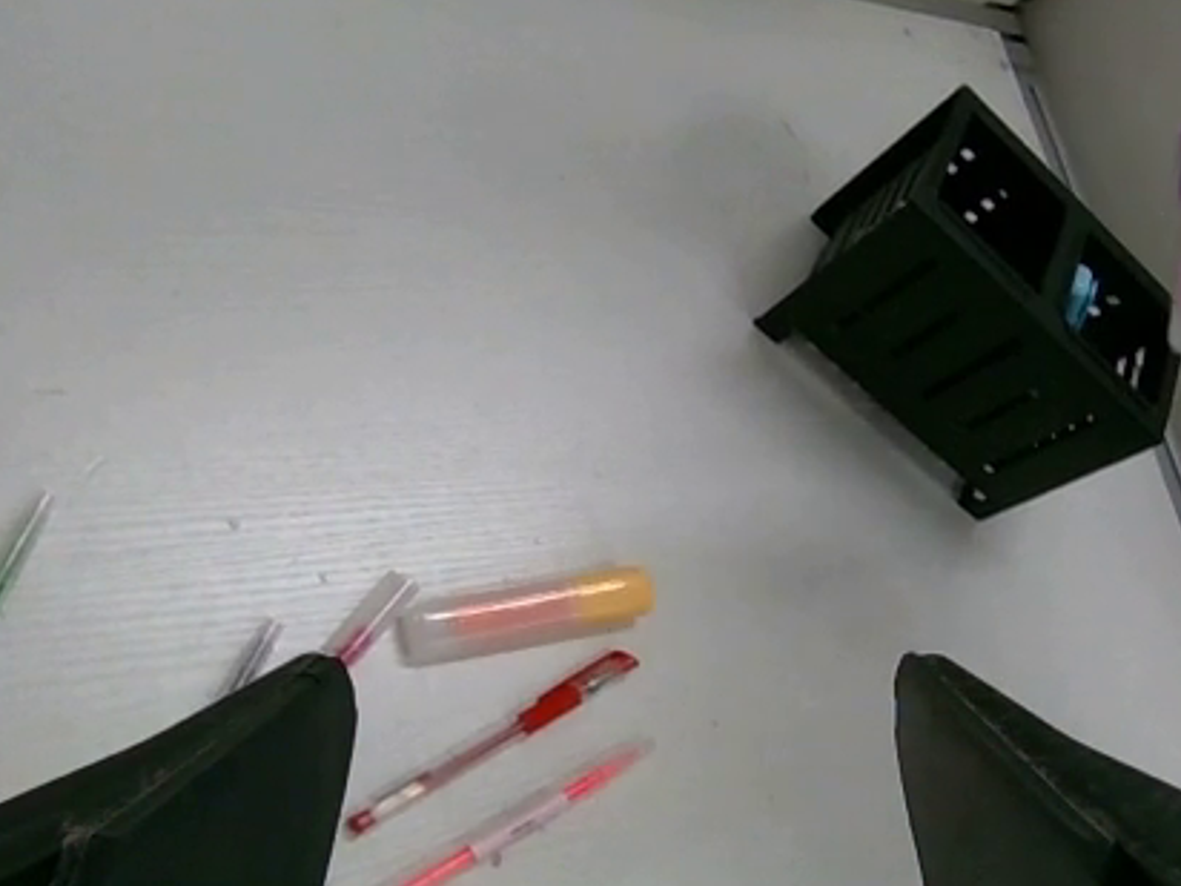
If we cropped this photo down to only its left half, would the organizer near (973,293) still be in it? no
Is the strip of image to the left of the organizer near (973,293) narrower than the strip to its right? no
